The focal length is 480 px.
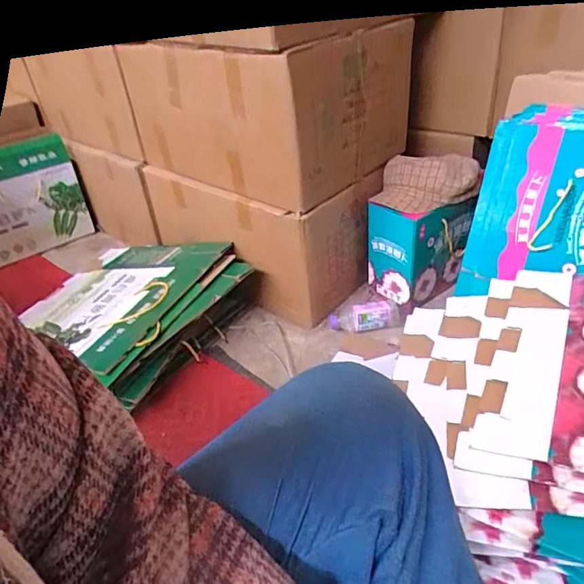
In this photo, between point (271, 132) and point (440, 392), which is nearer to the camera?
point (440, 392)

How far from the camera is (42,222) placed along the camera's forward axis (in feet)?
5.325

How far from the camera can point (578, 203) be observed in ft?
3.046

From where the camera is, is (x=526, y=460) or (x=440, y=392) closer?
(x=526, y=460)

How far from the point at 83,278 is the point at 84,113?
0.543m

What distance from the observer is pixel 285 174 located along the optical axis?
1023 mm

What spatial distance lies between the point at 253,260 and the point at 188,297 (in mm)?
231

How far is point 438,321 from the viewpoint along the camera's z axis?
946 mm

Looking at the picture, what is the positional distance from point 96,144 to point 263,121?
777mm

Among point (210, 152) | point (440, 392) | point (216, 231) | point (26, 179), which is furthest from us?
point (26, 179)

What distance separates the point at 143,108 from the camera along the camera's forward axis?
125.3 centimetres

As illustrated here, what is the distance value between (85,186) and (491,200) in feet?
4.284

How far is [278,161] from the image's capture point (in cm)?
101.8

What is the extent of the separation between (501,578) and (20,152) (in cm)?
169.2

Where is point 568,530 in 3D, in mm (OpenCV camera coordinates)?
(316, 273, 548)

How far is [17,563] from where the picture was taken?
0.198 metres

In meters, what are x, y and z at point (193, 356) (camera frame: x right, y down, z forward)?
(-0.222, 0.144, 1.076)

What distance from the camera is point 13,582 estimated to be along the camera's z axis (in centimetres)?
20.3

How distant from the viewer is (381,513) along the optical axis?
0.354m

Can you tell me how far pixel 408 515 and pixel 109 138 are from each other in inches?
55.48

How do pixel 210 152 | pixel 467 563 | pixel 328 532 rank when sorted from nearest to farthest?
pixel 328 532 → pixel 467 563 → pixel 210 152

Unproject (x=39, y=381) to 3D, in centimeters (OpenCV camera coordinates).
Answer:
(-14.1, 5.0, 26.8)

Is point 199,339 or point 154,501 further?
point 199,339
